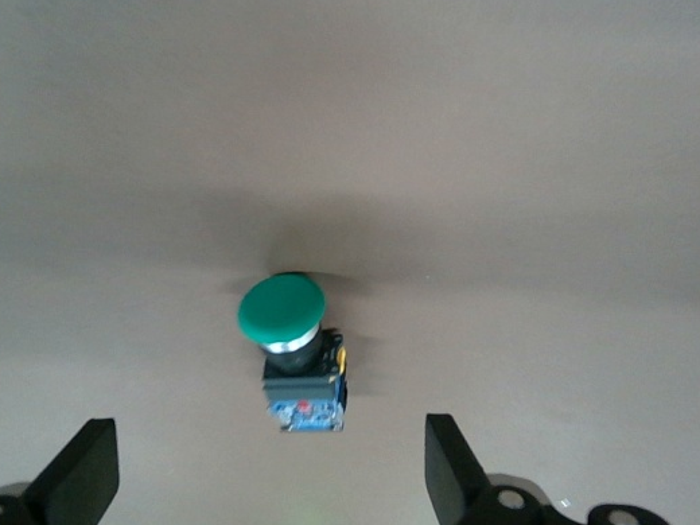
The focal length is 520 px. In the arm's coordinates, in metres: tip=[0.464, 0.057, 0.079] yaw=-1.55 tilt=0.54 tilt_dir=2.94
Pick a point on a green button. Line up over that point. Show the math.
Green button: at (286, 304)
Going straight down, the gripper lands at: (308, 258)
Offset right in the picture ≈ -0.007 m
Offset up in the picture ≈ -0.012 m
Picture right, in the arm's axes = (cos(yaw), sin(yaw)) = (cos(-1.55), sin(-1.55)) = (0.021, -1.000)
Picture up, in the arm's axes = (-sin(yaw), cos(yaw)) = (1.000, 0.021)
Move = offset right · picture right + offset up · picture up = -0.007 · (0.021, -1.000) + (-0.012) · (1.000, 0.021) = (-0.012, 0.007) m
Goal = tip + move = (0.464, 0.057) + (-0.012, 0.007) = (0.452, 0.064) m
Length of the move = √((-0.012)² + 0.007²) = 0.014 m
Lined up before the move (within 0.02 m)? 0.014 < 0.02, so yes
